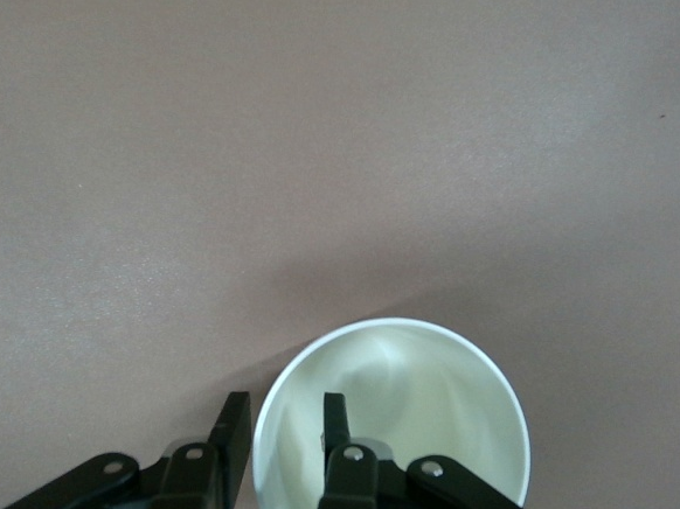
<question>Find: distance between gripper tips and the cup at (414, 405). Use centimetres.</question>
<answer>Approximately 5.9 centimetres.</answer>
